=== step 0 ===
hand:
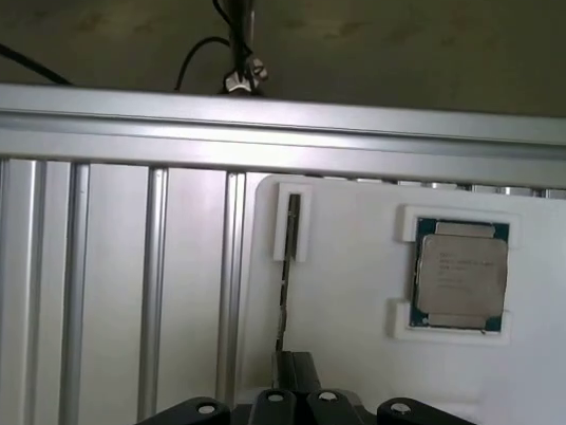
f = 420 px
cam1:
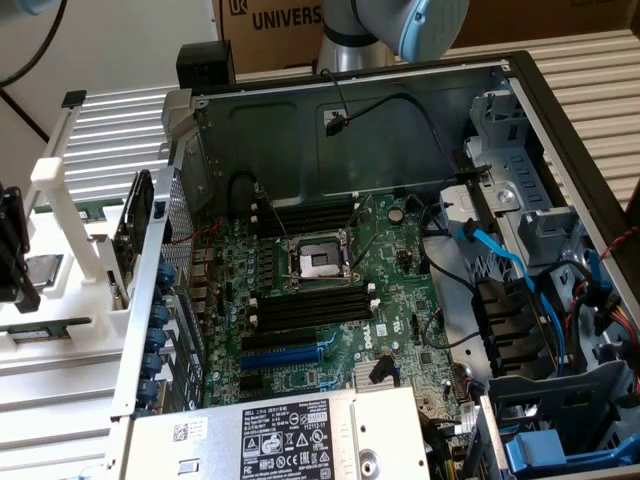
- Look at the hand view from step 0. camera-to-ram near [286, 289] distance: 7.8 inches
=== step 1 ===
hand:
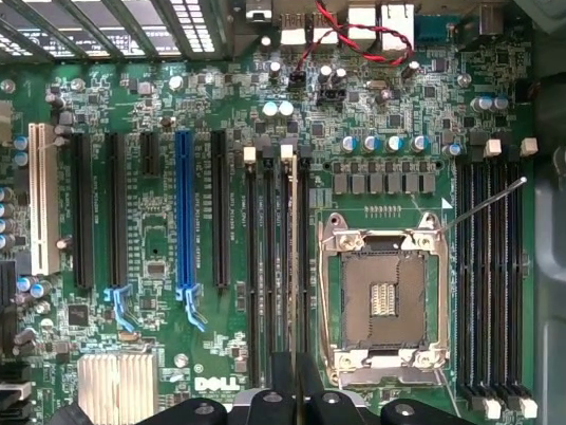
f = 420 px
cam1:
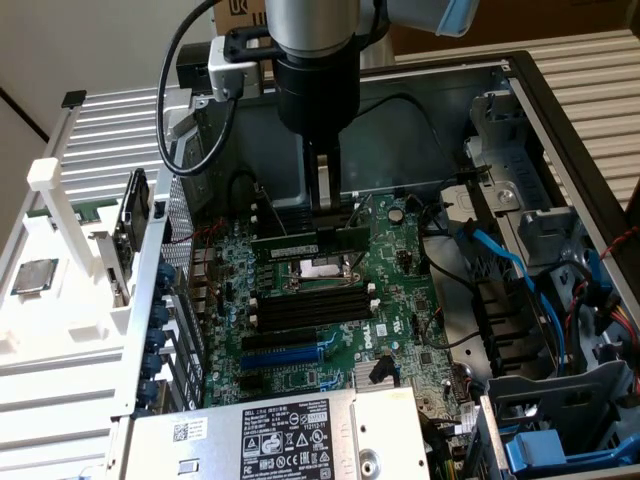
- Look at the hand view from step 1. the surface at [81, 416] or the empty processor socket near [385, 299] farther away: The empty processor socket near [385, 299]
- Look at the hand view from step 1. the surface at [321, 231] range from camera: 9.8 inches
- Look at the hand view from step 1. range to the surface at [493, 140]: 9.3 inches
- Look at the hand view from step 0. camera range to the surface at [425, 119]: 8.7 inches
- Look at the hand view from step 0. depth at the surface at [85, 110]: 8.1 inches
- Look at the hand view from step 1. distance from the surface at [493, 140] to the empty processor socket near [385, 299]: 4.3 inches
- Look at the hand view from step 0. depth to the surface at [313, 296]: 8.2 inches
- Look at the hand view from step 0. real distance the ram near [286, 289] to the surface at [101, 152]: 4.5 inches
